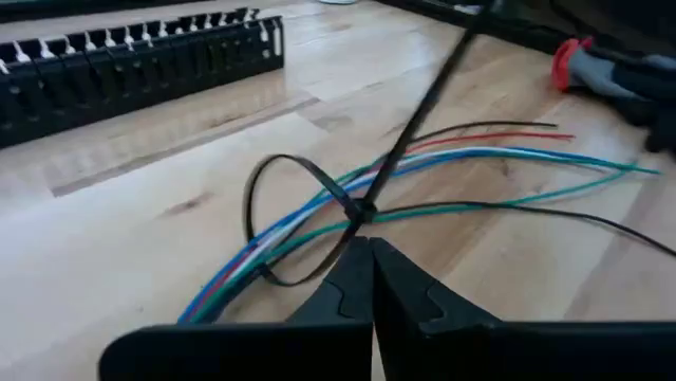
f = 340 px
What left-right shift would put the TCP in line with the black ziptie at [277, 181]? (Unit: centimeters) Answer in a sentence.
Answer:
The sideways correction needed to align the end effector with the black ziptie at [277, 181] is 5.0 centimeters to the left.
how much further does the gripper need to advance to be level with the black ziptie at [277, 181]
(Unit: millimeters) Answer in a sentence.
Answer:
The remaining forward travel before the fingers are even with the black ziptie at [277, 181] is 108 millimeters.
